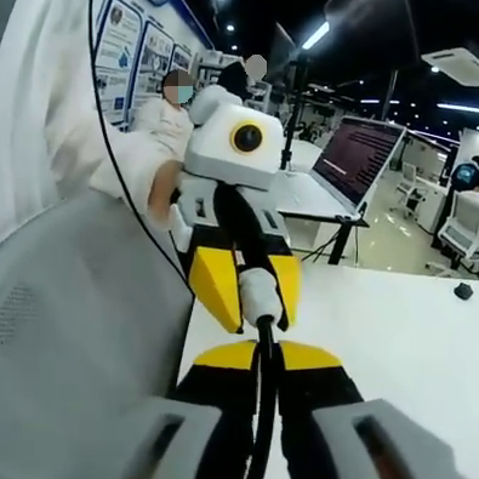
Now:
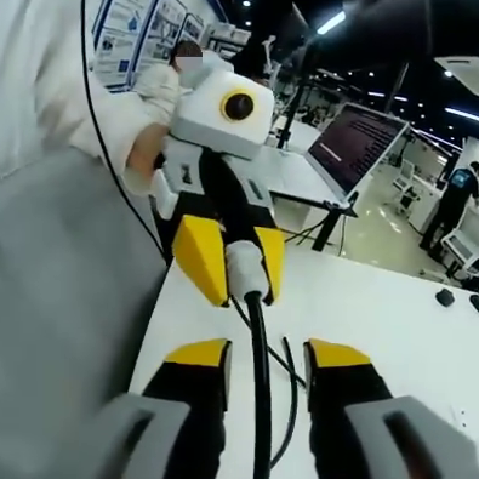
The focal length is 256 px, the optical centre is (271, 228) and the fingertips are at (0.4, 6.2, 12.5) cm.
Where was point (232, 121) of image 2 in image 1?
[242, 153]
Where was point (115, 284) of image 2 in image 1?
[145, 319]
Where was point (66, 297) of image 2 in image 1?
[99, 335]
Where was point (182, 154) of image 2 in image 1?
[197, 189]
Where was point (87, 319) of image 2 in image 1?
[122, 355]
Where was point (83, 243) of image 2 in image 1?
[110, 281]
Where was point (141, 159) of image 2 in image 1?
[159, 196]
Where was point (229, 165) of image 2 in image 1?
[244, 196]
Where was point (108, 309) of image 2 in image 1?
[141, 344]
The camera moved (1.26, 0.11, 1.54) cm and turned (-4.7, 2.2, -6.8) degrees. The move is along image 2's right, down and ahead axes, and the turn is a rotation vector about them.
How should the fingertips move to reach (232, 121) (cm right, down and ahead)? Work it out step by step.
Same point in image 1: (242, 153)
Lens distortion: too large to triangulate
Depth ≈ 17.9 cm
Right of the camera ≈ -3.0 cm
Down from the camera ≈ -8.0 cm
Offset = (right, down, depth) − fingertips = (-3.0, -8.0, 17.9) − (0.4, 6.2, 12.5) = (-3.4, -14.2, 5.4) cm
Between the fingers? no
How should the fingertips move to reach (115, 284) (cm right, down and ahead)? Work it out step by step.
Same point in image 1: (145, 319)
Lens distortion: too large to triangulate
Depth ≈ 28.7 cm
Right of the camera ≈ -20.6 cm
Down from the camera ≈ 7.4 cm
Offset = (right, down, depth) − fingertips = (-20.6, 7.4, 28.7) − (0.4, 6.2, 12.5) = (-21.0, 1.2, 16.2) cm
Between the fingers? no
